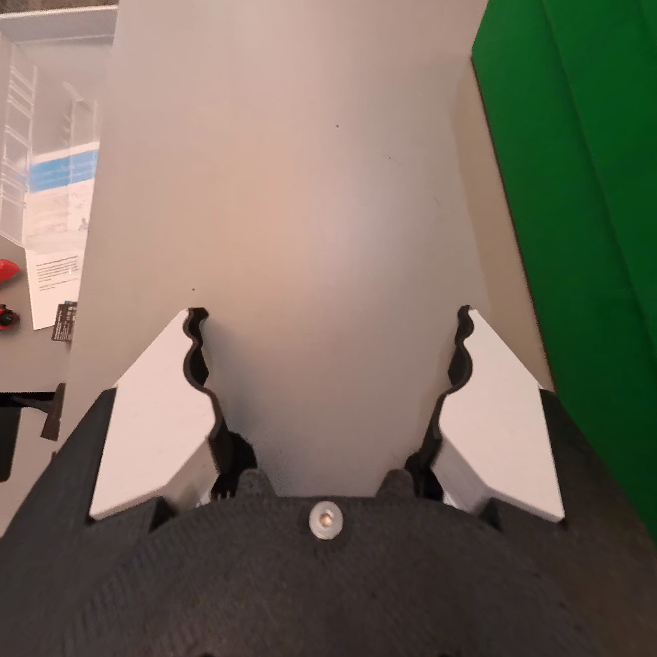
<question>ok so the point at (69, 276) and the point at (74, 389), which one is further away from the camera in this shot</question>
<answer>Between the point at (69, 276) and the point at (74, 389), the more distant from the lens is the point at (69, 276).</answer>
<question>Which has the larger distance to the camera, the point at (289, 155) or the point at (572, 249)?</question>
<answer>Of the two, the point at (289, 155) and the point at (572, 249), the farther is the point at (289, 155).</answer>
<question>Does the point at (80, 48) lie beyond 30 in of the camera? Reply YES or NO.</question>
<answer>NO</answer>
<question>Give me the difference in range between the point at (238, 197) and the point at (652, 608), the first being farther. Round it.</question>
<answer>The point at (238, 197) is more remote from the camera than the point at (652, 608) by 4 in.</answer>
<question>Not the pixel distance, the real one: how far is the point at (289, 155) from the point at (69, 276)? Round it.</question>
<answer>The point at (289, 155) and the point at (69, 276) sit about 17 in from each other.</answer>
